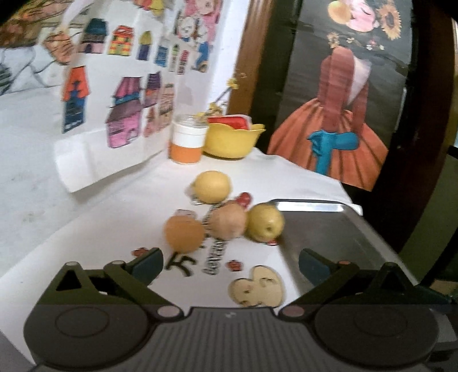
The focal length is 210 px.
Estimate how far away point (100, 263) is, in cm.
19.0
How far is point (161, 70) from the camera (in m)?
0.321
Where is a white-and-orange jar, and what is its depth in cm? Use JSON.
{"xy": [189, 132], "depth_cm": 45.2}
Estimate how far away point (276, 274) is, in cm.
24.2
